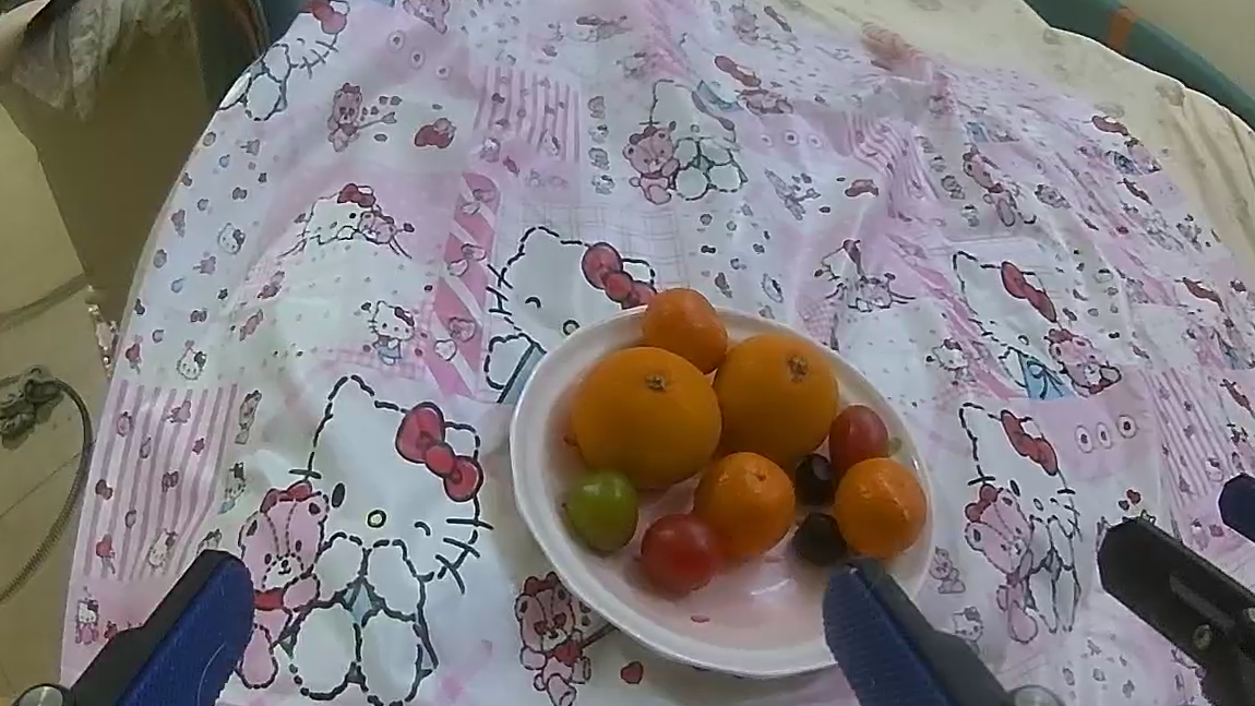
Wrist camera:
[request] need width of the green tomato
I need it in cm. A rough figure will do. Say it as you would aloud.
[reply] three centimetres
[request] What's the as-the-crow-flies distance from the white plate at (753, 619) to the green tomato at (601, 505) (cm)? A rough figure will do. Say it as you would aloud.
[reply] eight centimetres
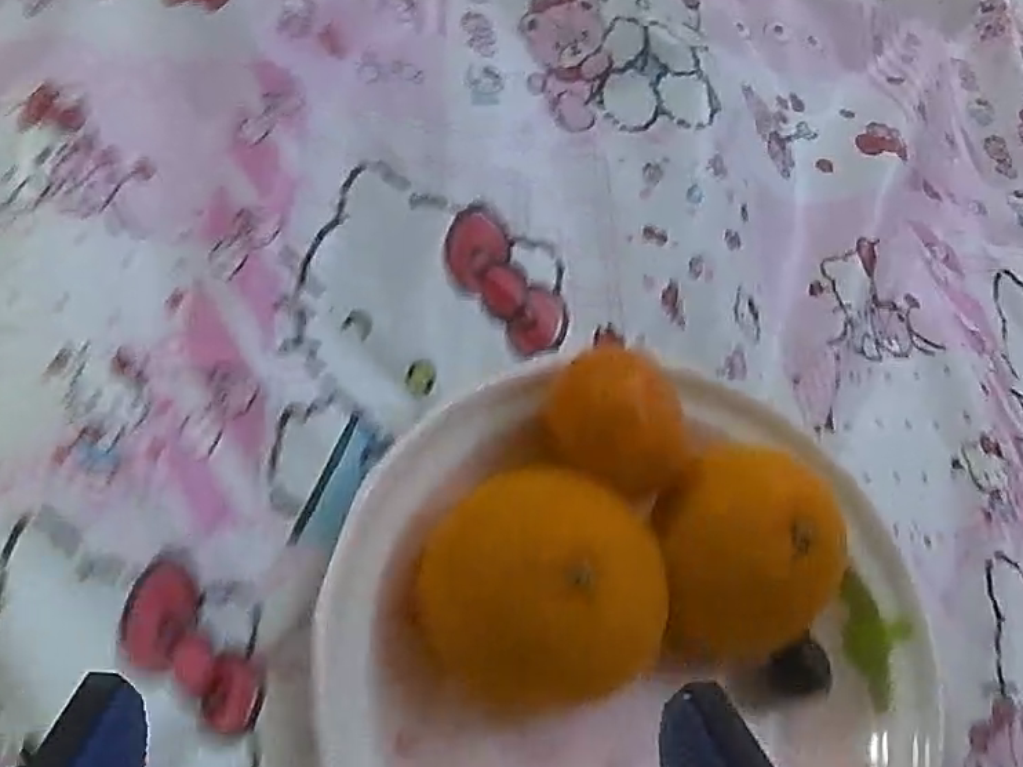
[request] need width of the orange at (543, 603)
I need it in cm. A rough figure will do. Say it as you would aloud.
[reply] six centimetres
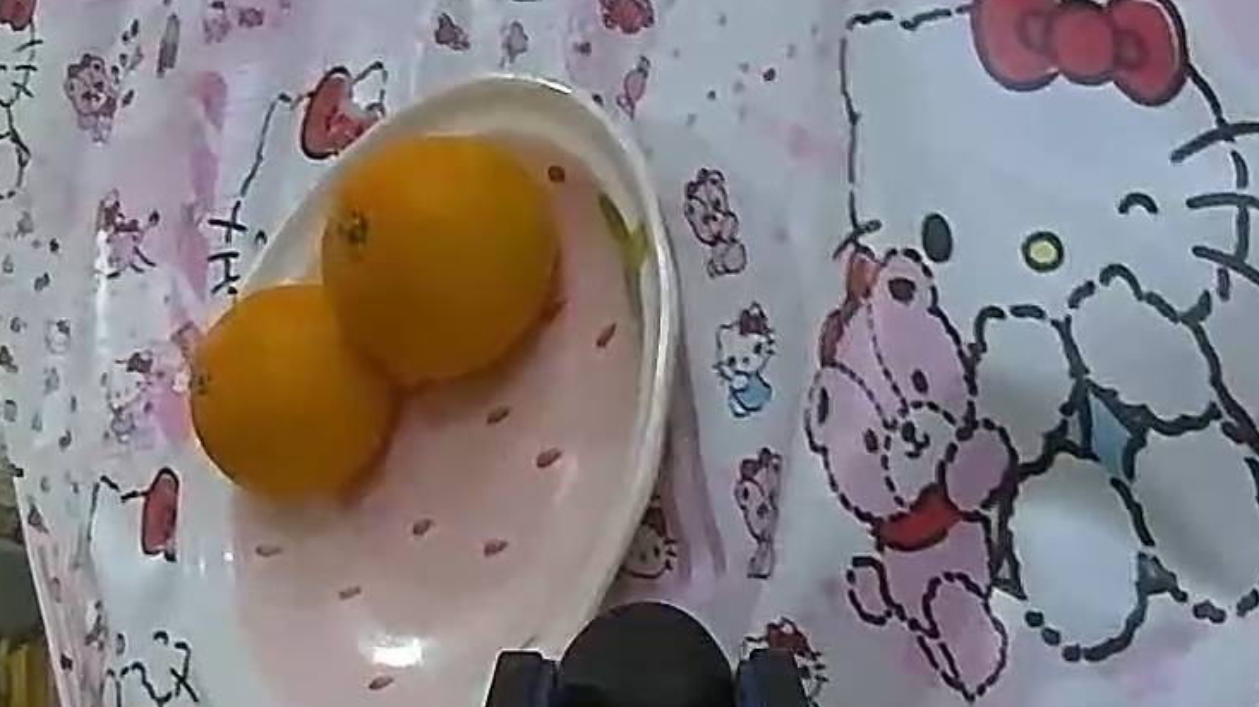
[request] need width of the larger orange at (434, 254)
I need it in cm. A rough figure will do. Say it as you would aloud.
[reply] six centimetres
